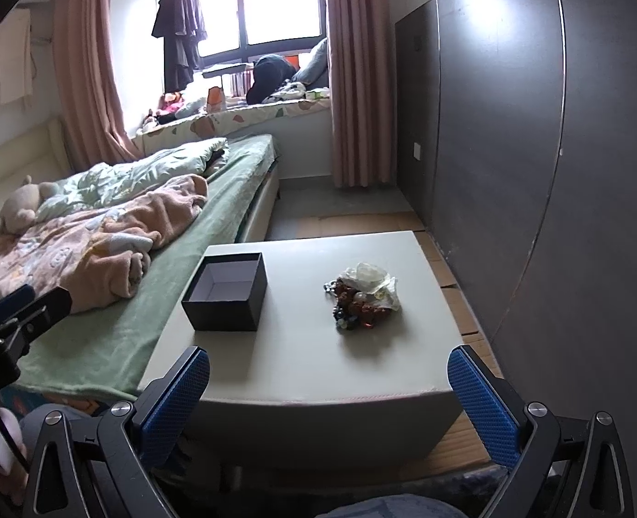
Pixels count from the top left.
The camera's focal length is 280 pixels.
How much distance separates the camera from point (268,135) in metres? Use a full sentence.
Point (268,135) lies at roughly 1.637m from the camera.
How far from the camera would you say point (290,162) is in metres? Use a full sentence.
The z-distance from the camera to point (290,162) is 1.891m.
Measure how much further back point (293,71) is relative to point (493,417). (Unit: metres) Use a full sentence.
The distance from the camera to point (293,71) minus the distance to point (493,417) comes out to 1.913m.
